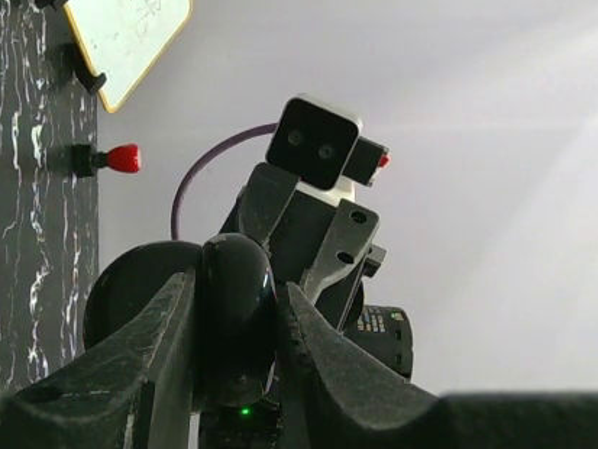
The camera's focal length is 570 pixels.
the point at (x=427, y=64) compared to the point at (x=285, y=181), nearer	point at (x=285, y=181)
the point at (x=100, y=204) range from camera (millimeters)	796
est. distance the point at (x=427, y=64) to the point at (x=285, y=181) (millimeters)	666
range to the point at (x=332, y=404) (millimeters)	72
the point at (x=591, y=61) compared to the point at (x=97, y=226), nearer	point at (x=97, y=226)
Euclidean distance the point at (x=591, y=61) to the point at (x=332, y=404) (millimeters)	969
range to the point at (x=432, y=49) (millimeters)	881
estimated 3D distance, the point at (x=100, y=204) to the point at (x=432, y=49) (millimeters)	548
